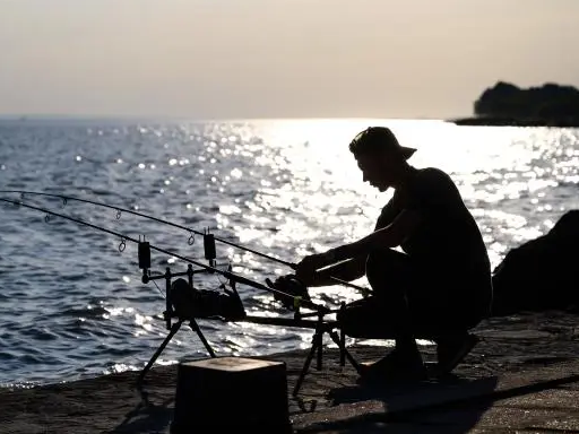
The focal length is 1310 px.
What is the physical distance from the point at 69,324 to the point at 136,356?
208 cm

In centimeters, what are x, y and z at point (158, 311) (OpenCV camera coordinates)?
(-149, 108, 1491)

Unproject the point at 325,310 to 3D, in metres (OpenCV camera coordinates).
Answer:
(0.19, 0.49, 6.93)

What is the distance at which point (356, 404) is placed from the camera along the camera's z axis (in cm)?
595

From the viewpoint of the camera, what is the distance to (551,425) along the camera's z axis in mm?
5429

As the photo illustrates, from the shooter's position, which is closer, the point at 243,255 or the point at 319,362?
the point at 319,362

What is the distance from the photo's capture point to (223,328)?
13150 millimetres

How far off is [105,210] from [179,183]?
52.8 ft

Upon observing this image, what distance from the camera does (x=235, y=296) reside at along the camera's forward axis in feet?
23.0

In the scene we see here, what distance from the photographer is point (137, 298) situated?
52.8ft

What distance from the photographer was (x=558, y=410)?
18.8ft

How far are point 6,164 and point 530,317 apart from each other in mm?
56038

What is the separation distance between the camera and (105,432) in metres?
6.30

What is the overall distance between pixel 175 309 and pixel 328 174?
6138cm

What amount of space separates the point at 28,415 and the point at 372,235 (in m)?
2.08

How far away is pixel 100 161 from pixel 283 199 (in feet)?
105

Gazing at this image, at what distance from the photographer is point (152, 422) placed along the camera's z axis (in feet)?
21.4

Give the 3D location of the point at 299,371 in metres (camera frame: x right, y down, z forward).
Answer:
(0.06, 0.93, 7.93)

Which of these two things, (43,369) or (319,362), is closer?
(319,362)

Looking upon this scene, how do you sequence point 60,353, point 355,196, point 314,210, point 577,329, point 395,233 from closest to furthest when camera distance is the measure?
point 395,233, point 577,329, point 60,353, point 314,210, point 355,196

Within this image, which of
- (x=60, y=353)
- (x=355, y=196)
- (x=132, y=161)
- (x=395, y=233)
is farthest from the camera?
(x=132, y=161)

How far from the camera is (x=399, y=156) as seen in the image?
22.8ft

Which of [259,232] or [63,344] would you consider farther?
[259,232]
